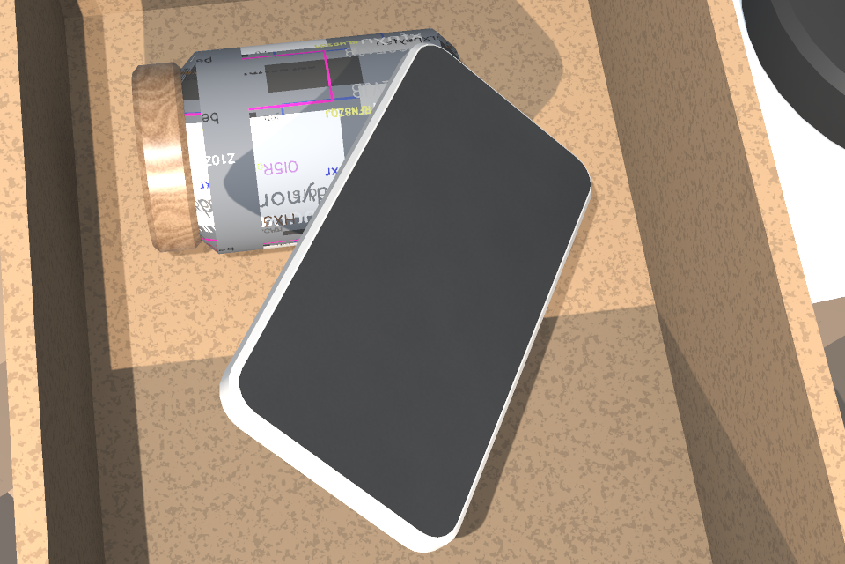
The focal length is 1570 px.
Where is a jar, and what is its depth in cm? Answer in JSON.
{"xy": [255, 135], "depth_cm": 46.7}
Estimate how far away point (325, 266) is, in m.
0.407
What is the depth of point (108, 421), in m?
0.495
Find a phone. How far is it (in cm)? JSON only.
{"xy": [412, 301], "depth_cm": 41.8}
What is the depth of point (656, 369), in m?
0.512
